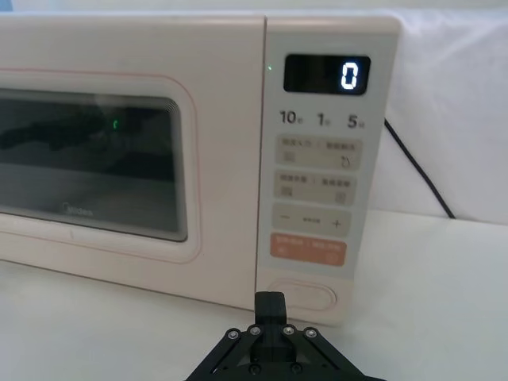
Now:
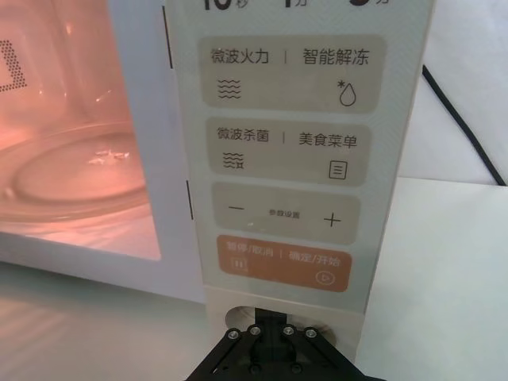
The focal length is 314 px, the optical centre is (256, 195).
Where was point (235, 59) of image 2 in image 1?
[294, 144]
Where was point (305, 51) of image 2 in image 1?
[327, 143]
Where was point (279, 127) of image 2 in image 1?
[312, 175]
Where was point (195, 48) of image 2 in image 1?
[275, 137]
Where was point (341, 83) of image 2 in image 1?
[343, 157]
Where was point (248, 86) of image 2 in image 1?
[299, 156]
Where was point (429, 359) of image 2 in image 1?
[393, 324]
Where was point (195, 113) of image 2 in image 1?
[270, 167]
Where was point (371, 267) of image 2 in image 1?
[357, 250]
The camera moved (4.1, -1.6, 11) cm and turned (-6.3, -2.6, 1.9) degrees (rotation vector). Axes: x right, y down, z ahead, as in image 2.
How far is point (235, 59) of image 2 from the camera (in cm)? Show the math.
Same point in image 1: (294, 144)
Lens distortion: small
Without the rotation = (294, 144) rotated by (6.3, 2.6, -1.9) degrees = (307, 106)
Disparity in x = 307 - 235 = 72 px
Pixels from centre = 307 - 256 = 51 px
Depth = (focal length * move right - pixels from centre * move ahead) / disparity = (314 * 4.1 - 51 * 11) / 72 = (1287.4 - 561) / 72 = 726.4 / 72 = 10.1 cm
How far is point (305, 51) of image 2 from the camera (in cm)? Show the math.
Same point in image 1: (327, 143)
Lens distortion: small
Without the rotation = (327, 143) rotated by (6.3, 2.6, -1.9) degrees = (342, 103)
Disparity in y = 103 - 51 = 52 px
Pixels from centre = 103 - 195 = -92 px
Depth = (focal length * move down - pixels from centre * move ahead) / disparity = (314 * (-1.6) - (-92) * 11) / 52 = (-502.4 - (-1012)) / 52 = 509.6 / 52 = 9.8 cm
